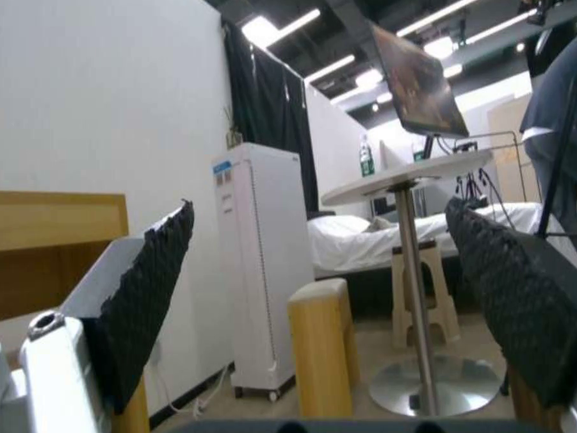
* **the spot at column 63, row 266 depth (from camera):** 1.05 meters.
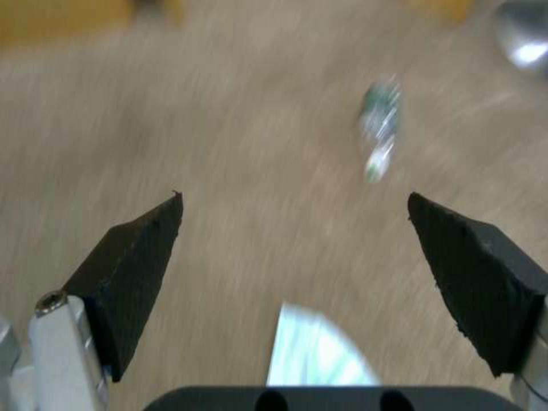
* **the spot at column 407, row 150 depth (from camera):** 0.58 meters.
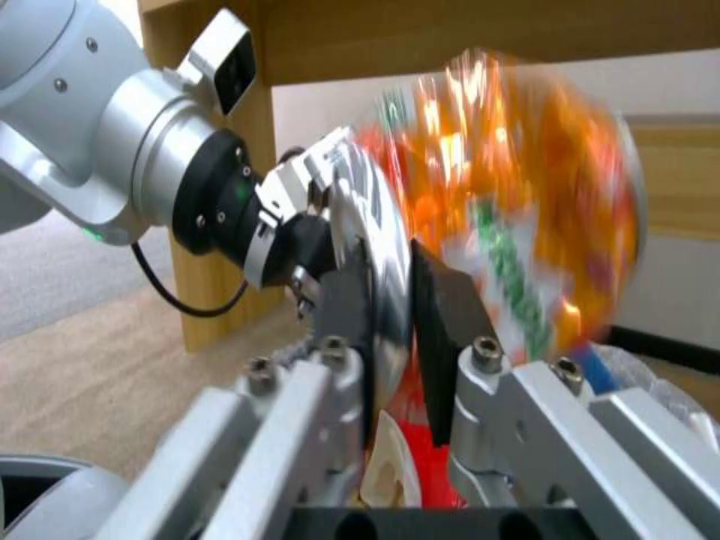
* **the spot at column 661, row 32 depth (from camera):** 0.63 meters.
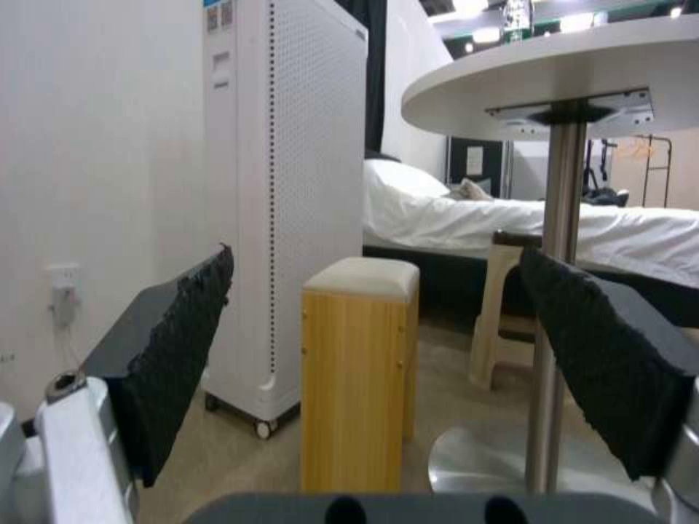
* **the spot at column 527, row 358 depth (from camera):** 1.40 meters.
